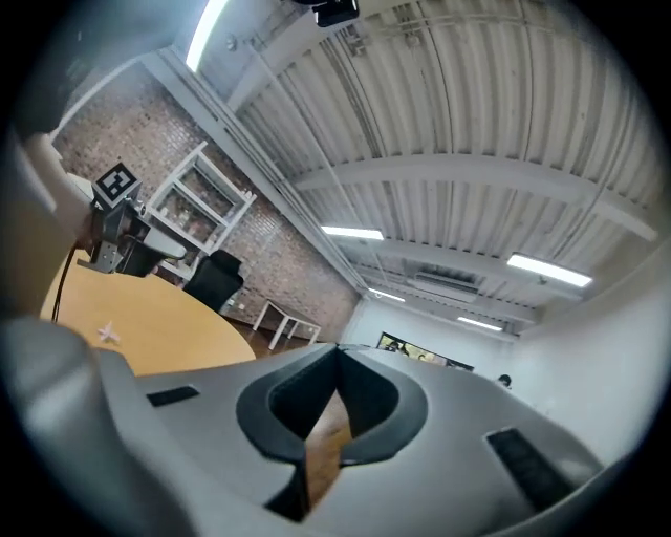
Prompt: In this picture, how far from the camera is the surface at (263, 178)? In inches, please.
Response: 95.1 inches.

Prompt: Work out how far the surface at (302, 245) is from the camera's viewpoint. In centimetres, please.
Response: 347.4 centimetres.

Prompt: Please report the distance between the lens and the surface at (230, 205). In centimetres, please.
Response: 212.1 centimetres.

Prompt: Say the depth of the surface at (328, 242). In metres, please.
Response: 3.584 metres.

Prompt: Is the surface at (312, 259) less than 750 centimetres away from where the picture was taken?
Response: Yes.

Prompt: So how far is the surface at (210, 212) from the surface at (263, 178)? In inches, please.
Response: 51.9 inches.

